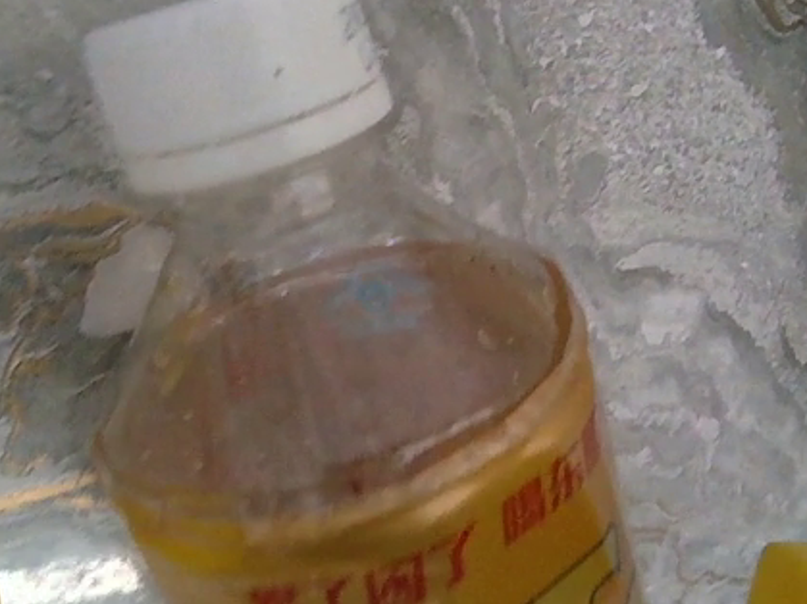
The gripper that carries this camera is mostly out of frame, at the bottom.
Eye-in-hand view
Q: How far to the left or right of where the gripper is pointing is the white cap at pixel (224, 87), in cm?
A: left by 1.4 cm
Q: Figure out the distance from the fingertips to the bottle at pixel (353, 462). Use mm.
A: 28 mm
